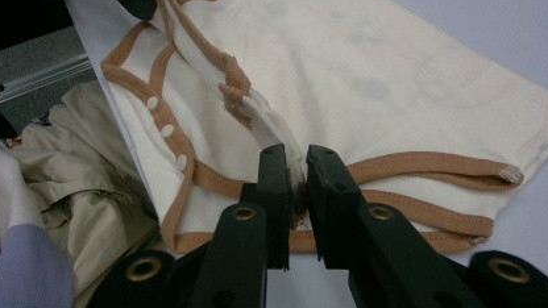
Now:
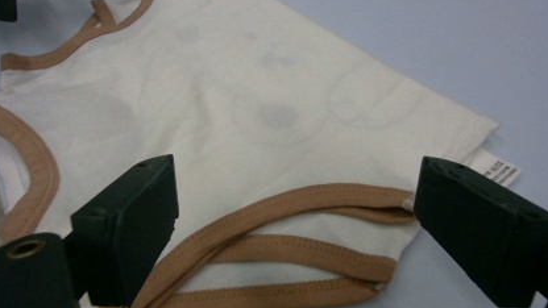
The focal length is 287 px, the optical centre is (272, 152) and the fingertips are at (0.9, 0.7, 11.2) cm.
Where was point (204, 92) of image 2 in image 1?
[301, 62]
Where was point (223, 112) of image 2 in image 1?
[320, 81]
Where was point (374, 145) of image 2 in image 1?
[465, 122]
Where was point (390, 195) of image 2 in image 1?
[485, 165]
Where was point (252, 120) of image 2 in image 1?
[347, 91]
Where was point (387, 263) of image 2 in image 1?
[486, 222]
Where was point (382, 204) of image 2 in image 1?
[478, 173]
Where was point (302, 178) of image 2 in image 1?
[399, 144]
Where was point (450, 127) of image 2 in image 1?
[541, 111]
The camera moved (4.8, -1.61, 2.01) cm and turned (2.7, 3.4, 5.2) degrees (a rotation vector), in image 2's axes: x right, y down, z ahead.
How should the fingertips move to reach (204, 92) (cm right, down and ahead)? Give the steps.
In image 1: (301, 62)
Lens distortion: small
Without the rotation = (301, 62) rotated by (-2.7, -3.4, -5.2) degrees = (276, 75)
Disparity in x = 276 - 204 = 72 px
Pixels from centre = 276 - 272 = 4 px
Depth = (focal length * move right - pixels from centre * move ahead) / disparity = (287 * 4.8 - 4 * 2.01) / 72 = (1377.6 - 8.04) / 72 = 1369.56 / 72 = 19.0 cm
Right of the camera = (x - centre x) * depth / focal length = (204 - 272) * 19.0 / 287 = -4.5 cm
Down from the camera = (y - centre y) * depth / focal length = (92 - 152) * 19.0 / 287 = -4.0 cm
From the fingertips = (right, down, depth) - fingertips = (-4.5, -4.0, 19.0) - (0.9, 0.7, 11.2) = (-5.4, -4.7, 7.8) cm
If I closed now, would that point be between the fingertips? no
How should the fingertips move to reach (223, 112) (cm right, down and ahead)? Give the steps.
In image 1: (320, 81)
Lens distortion: small
Without the rotation = (320, 81) rotated by (-2.7, -3.4, -5.2) degrees = (296, 92)
Disparity in x = 296 - 223 = 73 px
Pixels from centre = 296 - 272 = 24 px
Depth = (focal length * move right - pixels from centre * move ahead) / disparity = (287 * 4.8 - 24 * 2.01) / 73 = (1377.6 - 48.24) / 73 = 1329.36 / 73 = 18.2 cm
Right of the camera = (x - centre x) * depth / focal length = (223 - 272) * 18.2 / 287 = -3.1 cm
Down from the camera = (y - centre y) * depth / focal length = (112 - 152) * 18.2 / 287 = -2.5 cm
From the fingertips = (right, down, depth) - fingertips = (-3.1, -2.5, 18.2) - (0.9, 0.7, 11.2) = (-4.0, -3.2, 7.0) cm
If I closed now, would that point be between the fingertips? no
